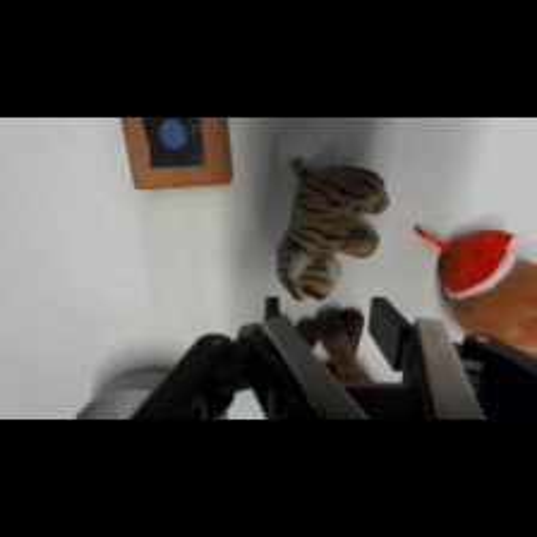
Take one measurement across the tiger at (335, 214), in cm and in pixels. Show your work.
Physical size ≈ 12.7 cm
Endpoints: (323, 299), (343, 166)
Apparent size = √((343 − 323)² + (299 − 166)²) = 134 px
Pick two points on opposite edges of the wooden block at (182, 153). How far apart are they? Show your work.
Physical size ≈ 8.9 cm
Endpoints: (130, 153), (228, 153)
Apparent size = 228 − 130 = 98 px
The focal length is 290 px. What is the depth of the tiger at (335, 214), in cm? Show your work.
Depth = focal length × physical size ÷ apparent size = 290 × 12.7 ÷ 134 = 27.5 cm
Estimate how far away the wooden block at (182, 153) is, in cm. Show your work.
Depth = focal length × physical size ÷ apparent size = 290 × 8.9 ÷ 98 = 26.3 cm
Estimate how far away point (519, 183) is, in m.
0.309
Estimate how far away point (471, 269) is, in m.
0.289
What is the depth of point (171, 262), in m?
0.334
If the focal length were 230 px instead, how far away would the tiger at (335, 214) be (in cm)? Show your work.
Depth = focal length × physical size ÷ apparent size = 230 × 12.7 ÷ 134 = 21.8 cm
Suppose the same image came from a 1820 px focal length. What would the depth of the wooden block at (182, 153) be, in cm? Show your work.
Depth = focal length × physical size ÷ apparent size = 1820 × 8.9 ÷ 98 = 165.3 cm
